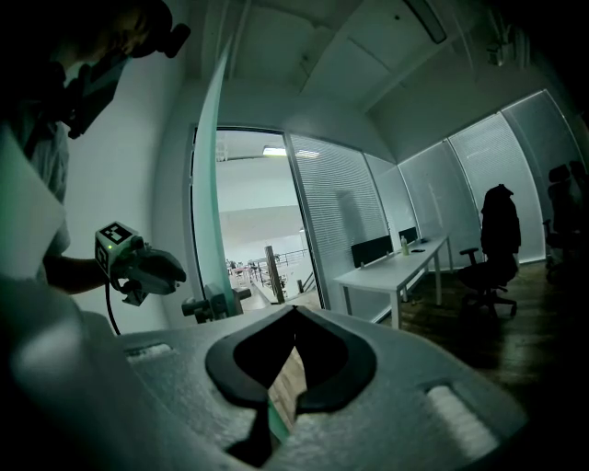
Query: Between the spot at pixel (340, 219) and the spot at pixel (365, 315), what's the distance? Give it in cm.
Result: It comes to 111.3 centimeters.
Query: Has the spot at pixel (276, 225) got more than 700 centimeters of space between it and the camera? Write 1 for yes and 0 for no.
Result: 0
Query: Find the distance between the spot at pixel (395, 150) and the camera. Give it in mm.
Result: Looks like 2262 millimeters.
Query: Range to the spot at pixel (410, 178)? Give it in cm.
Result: Maybe 218.7 centimeters.
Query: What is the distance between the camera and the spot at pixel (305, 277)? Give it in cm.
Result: It's roughly 418.6 centimeters from the lens.
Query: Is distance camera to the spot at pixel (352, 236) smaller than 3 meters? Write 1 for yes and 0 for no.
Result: 1
